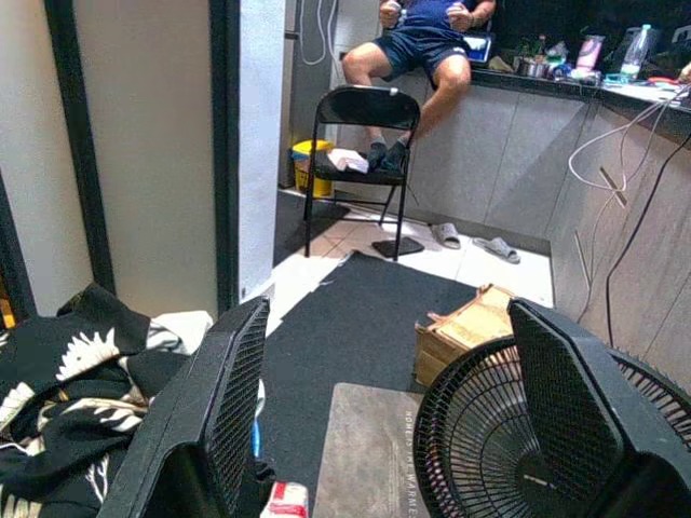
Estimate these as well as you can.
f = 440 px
From where the picture was taken, the clothes @ (64, 400) are about 33.7 cm away.
The z-distance from the camera to the seated person @ (422, 42) is 183.7 cm.
Seen from the camera, the spot at (246, 57) lies at a depth of 102.4 cm.
The estimated distance from the seated person @ (422, 42) to the clothes @ (64, 400) is 188.8 cm.
The depth offset of the spot at (500, 371) relative to the spot at (234, 395) is 44.6 cm.
The distance between the lens and the spot at (283, 439) is 101.0 cm.
